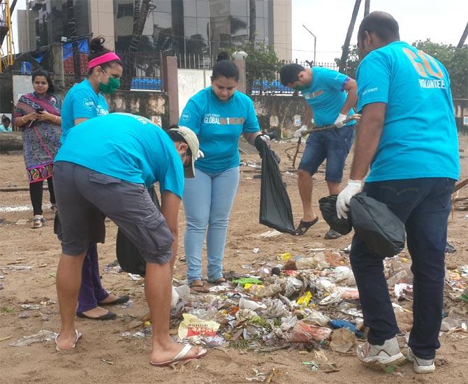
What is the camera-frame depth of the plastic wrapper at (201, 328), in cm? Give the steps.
Opposite edges: (178, 326), (220, 325)
True size across the line of sight ≈ 25.2 cm
Size in the image = √((220 − 178)² + (326 − 325)²) = 42 px
Focal length ≈ 570 px
Depth = focal length × true size / size in the image = 570 × 25.2 / 42 = 342.0 cm
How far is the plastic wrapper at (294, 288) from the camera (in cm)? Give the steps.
Opposite edges: (291, 277), (291, 297)
True size across the line of sight ≈ 14.3 cm
Size in the image = 297 − 277 = 20 px
Depth = focal length × true size / size in the image = 570 × 14.3 / 20 = 407.6 cm
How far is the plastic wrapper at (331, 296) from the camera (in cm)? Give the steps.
Opposite edges: (321, 305), (342, 288)
True size across the line of sight ≈ 18.7 cm
Size in the image = √((342 − 321)² + (305 − 288)²) = 27 px
Depth = focal length × true size / size in the image = 570 × 18.7 / 27 = 394.8 cm
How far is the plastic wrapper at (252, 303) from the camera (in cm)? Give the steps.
Opposite edges: (239, 301), (266, 308)
True size across the line of sight ≈ 18.6 cm
Size in the image = √((266 − 239)² + (308 − 301)²) = 28 px
Depth = focal length × true size / size in the image = 570 × 18.6 / 28 = 378.6 cm
